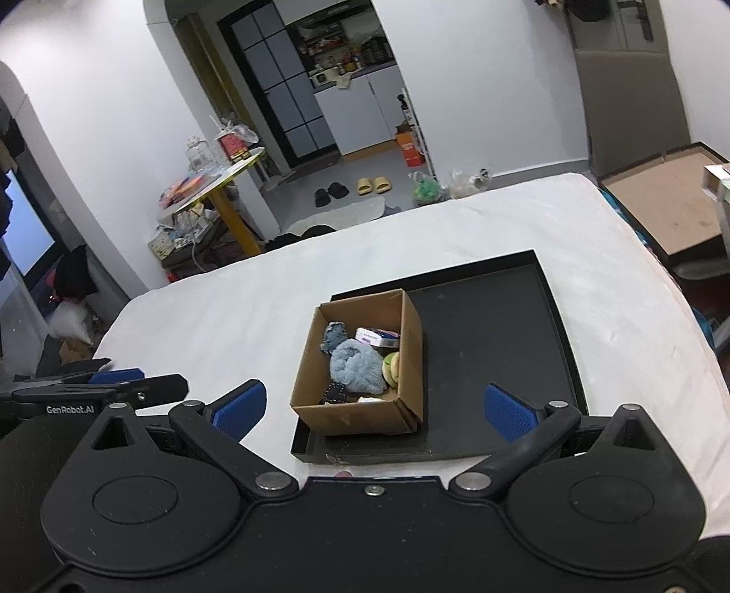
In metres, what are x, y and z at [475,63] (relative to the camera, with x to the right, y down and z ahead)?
(0.473, -1.125, 1.266)

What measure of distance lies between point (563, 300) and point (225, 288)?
911 millimetres

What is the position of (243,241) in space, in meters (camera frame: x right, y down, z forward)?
(-0.606, -0.278, 1.476)

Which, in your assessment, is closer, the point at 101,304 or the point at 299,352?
the point at 299,352

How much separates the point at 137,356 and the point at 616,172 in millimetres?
1501

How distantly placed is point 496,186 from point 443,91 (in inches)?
22.26

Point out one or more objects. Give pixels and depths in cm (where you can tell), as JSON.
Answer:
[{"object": "fluffy blue plush", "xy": [358, 370], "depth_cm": 47.8}, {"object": "tissue pack", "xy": [377, 338], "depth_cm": 50.2}, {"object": "cardboard box", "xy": [356, 418], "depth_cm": 41.4}, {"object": "small burger toy", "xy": [393, 367]}, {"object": "black tray", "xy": [493, 319], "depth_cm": 53.2}]

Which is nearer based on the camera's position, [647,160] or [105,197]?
[647,160]

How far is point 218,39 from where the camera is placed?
2.361 metres

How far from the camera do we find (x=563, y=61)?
3.804ft

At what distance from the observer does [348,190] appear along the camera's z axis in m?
2.299

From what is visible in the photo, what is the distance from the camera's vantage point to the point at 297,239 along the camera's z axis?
1766 millimetres

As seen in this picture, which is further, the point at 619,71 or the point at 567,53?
the point at 567,53

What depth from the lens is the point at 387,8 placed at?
1111mm

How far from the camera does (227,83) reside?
267.3cm

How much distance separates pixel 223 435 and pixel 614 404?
18.01 inches

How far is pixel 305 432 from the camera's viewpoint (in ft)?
1.612

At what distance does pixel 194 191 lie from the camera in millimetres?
1169
